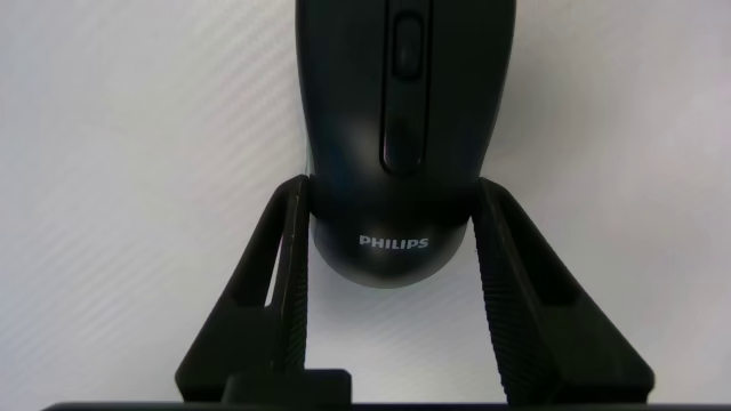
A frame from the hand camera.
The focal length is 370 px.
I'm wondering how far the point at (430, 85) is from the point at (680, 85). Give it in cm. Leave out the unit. 9.8
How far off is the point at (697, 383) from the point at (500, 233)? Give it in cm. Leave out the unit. 17.5
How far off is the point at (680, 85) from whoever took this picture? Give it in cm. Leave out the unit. 12.4
